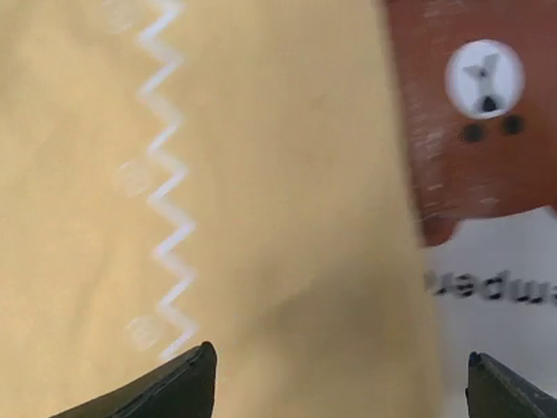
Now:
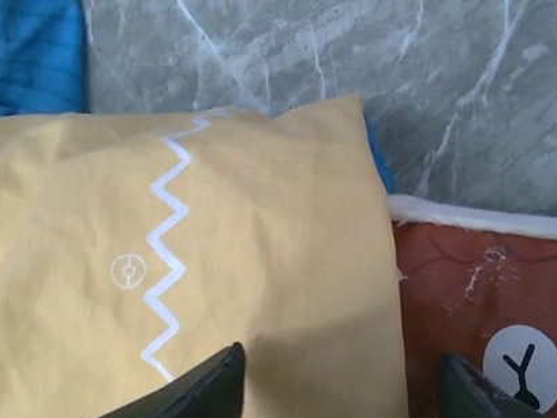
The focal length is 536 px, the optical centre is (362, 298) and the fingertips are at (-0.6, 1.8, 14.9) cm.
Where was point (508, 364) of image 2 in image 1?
[469, 74]
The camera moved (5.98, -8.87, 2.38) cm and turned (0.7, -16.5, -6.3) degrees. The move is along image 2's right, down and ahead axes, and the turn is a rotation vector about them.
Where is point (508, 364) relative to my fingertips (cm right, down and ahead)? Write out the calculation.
Same point in image 1: (469, 74)
Lens distortion: small
Without the rotation = (469, 74) rotated by (-0.7, 16.5, 6.3) degrees = (671, 80)
Disparity in y = 80 - 364 = -284 px
Pixels from centre = 80 - 298 = -218 px
Depth = (focal length * move down - pixels from centre * move ahead) / disparity = (536 * (-8.87) - (-218) * 2.38) / (-284) = (-4754.32 - (-518.84)) / (-284) = -4235.48 / (-284) = 14.9 cm
Right of the camera = (x - centre x) * depth / focal length = (508 - 362) * 14.9 / 536 = 4.1 cm
Down from the camera = (y - centre y) * depth / focal length = (364 - 298) * 14.9 / 536 = 1.8 cm
Offset = (right, down, depth) - fingertips = (4.1, 1.8, 14.9) - (-0.6, 1.8, 14.9) = (4.7, 0.0, 0.0) cm
Is that point where the fingertips would close? maybe
